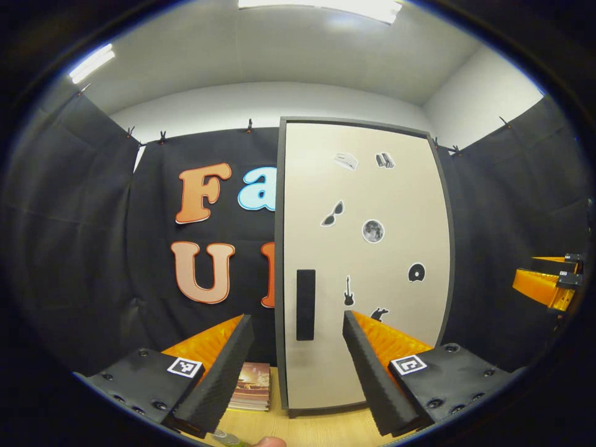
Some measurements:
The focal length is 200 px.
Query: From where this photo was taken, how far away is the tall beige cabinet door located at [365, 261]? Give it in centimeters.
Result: It's about 33.7 centimeters away.
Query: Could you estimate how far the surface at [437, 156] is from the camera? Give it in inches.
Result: Depth: 15.1 inches.
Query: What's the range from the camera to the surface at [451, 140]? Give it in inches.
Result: The surface at [451, 140] sits about 51.1 inches away.
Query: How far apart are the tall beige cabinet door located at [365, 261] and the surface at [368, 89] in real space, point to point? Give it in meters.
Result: roughly 2.183 meters
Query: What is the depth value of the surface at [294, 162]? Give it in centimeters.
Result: The camera is 37.8 centimeters from the surface at [294, 162].
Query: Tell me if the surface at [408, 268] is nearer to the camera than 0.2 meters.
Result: No.
